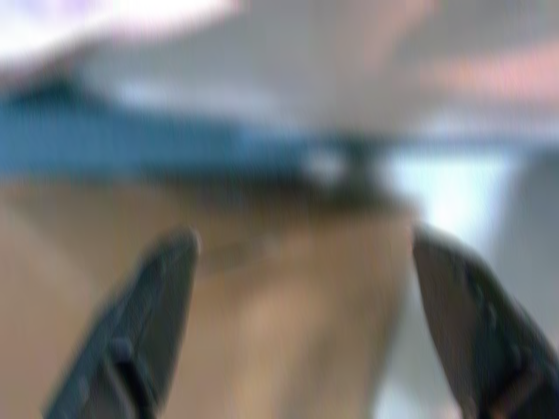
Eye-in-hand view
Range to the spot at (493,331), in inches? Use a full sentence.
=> In this image, the depth of the spot at (493,331) is roughly 2.8 inches.
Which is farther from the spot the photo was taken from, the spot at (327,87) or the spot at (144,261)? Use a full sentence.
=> Between the spot at (327,87) and the spot at (144,261), the greater distance from the camera belongs to the spot at (327,87).
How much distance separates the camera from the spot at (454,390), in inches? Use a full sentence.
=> Seen from the camera, the spot at (454,390) lies at a depth of 3.2 inches.
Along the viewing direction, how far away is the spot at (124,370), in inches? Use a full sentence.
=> From the viewpoint of this photo, the spot at (124,370) is 2.7 inches away.
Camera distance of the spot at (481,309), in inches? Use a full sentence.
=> In this image, the depth of the spot at (481,309) is roughly 3.0 inches.
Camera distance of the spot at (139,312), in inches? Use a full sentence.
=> The distance between the lens and the spot at (139,312) is 2.8 inches.
